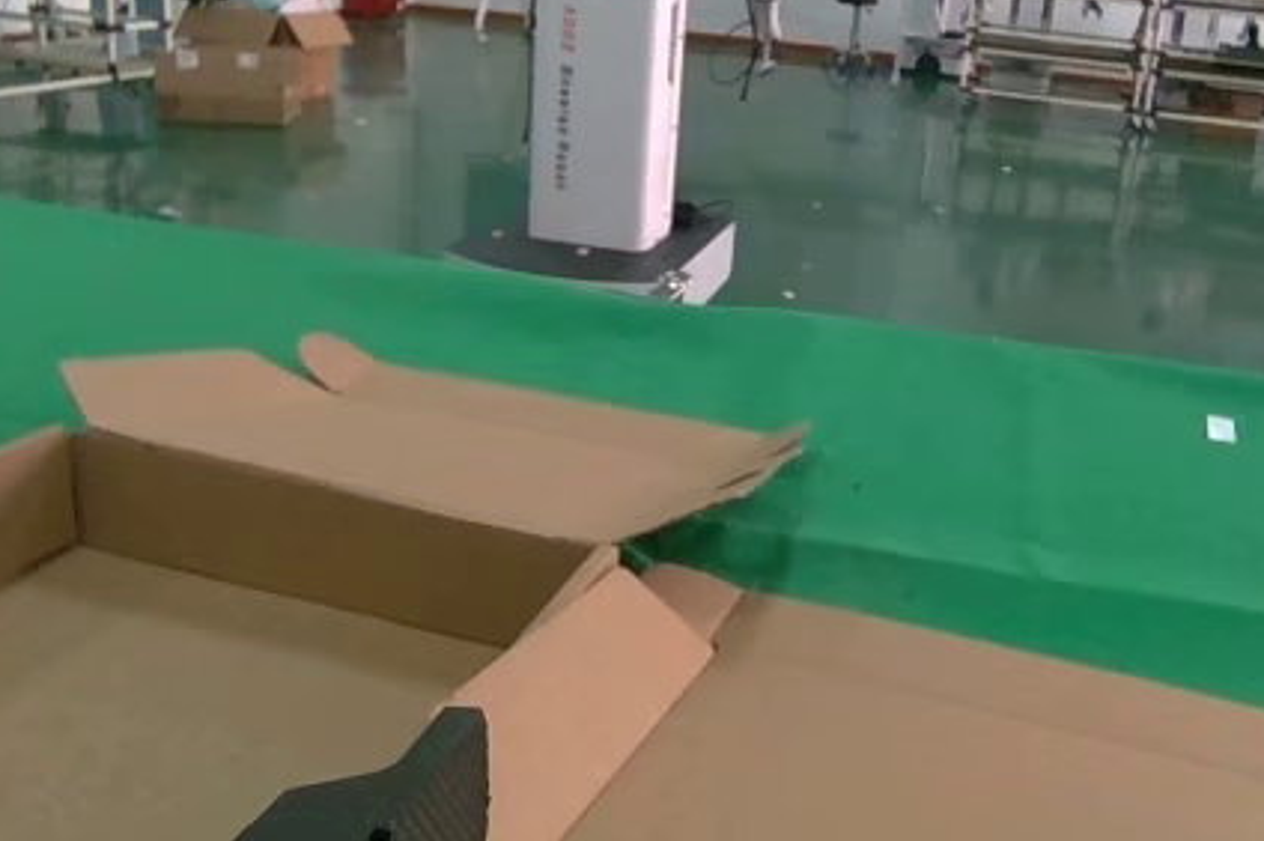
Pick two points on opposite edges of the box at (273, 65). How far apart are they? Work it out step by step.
Real size ≈ 76.2 cm
Endpoints: (156, 60), (338, 69)
Size in the image = √((338 − 156)² + (69 − 60)²) = 182 px
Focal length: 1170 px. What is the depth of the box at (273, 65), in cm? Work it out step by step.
Depth = focal length × real size / size in the image = 1170 × 76.2 / 182 = 489.9 cm
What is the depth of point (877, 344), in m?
0.780
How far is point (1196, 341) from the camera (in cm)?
321.6
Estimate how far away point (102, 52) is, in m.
5.072
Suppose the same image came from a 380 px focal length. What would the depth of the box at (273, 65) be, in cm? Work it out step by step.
Depth = focal length × real size / size in the image = 380 × 76.2 / 182 = 159.1 cm
